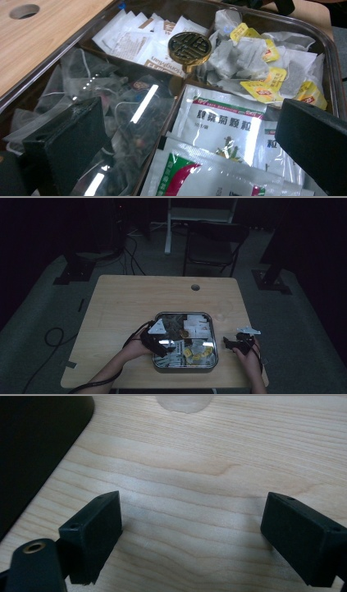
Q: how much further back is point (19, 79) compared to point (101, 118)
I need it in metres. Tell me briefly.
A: It's 0.148 meters farther away.
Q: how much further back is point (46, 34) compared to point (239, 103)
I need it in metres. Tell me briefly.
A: It's 0.135 meters farther away.
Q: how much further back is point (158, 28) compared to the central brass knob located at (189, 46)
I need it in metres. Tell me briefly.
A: It's 0.104 meters farther away.
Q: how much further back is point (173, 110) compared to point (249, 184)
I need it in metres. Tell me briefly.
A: It's 0.042 meters farther away.
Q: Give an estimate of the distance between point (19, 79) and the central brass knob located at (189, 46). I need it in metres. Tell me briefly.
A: About 0.236 meters, straight-line.
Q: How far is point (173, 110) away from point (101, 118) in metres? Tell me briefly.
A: Straight line: 0.074 meters.
